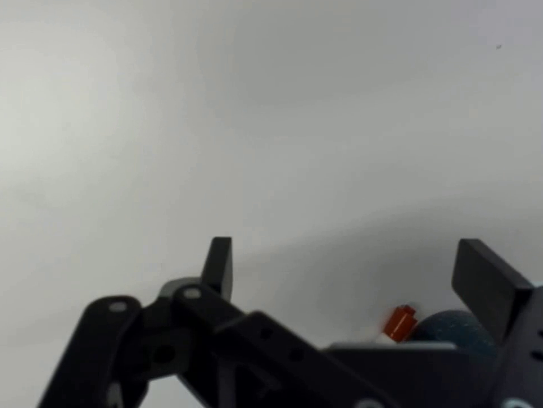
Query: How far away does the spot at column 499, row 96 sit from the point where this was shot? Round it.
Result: approx. 33cm
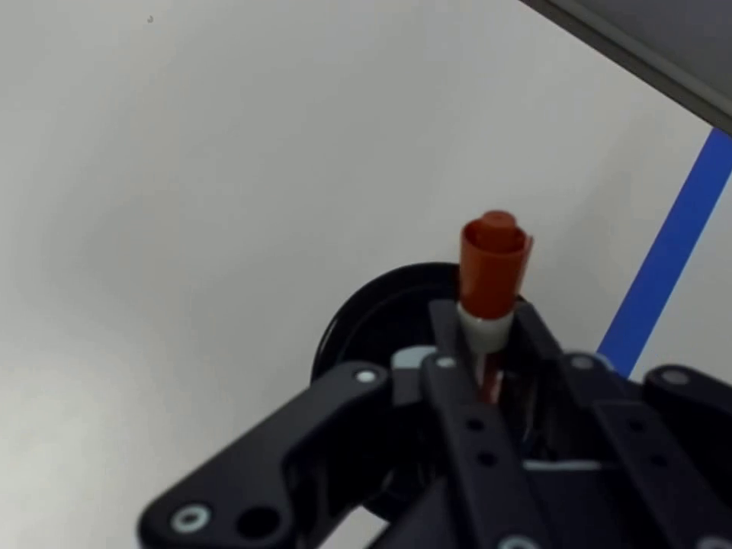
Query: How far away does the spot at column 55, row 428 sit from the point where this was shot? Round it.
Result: approx. 29cm
